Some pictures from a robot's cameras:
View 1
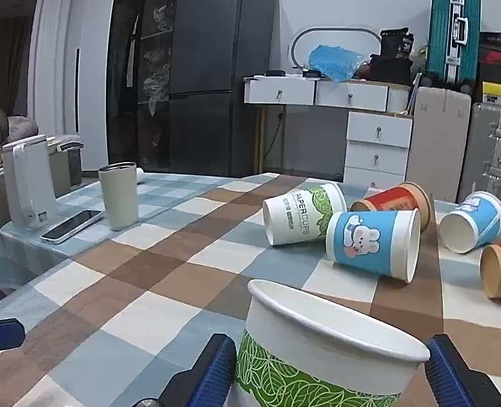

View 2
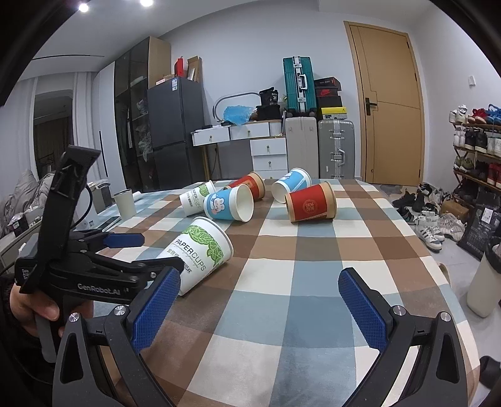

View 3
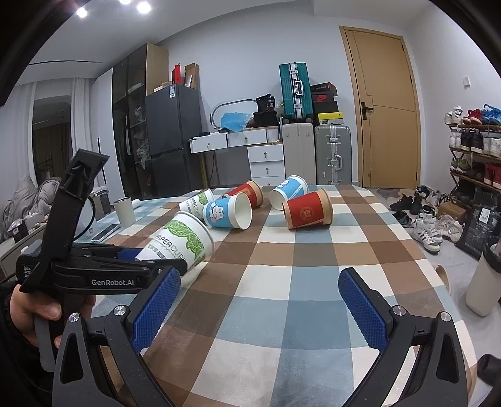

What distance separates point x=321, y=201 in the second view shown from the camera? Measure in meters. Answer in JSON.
{"estimate_m": 0.32}

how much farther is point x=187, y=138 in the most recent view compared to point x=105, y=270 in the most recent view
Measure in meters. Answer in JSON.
{"estimate_m": 1.86}

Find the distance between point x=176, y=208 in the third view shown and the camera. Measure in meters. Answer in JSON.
{"estimate_m": 0.58}

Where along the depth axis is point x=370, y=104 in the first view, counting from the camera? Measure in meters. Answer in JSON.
{"estimate_m": 1.66}

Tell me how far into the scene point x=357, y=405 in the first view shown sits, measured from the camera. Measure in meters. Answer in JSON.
{"estimate_m": 0.08}

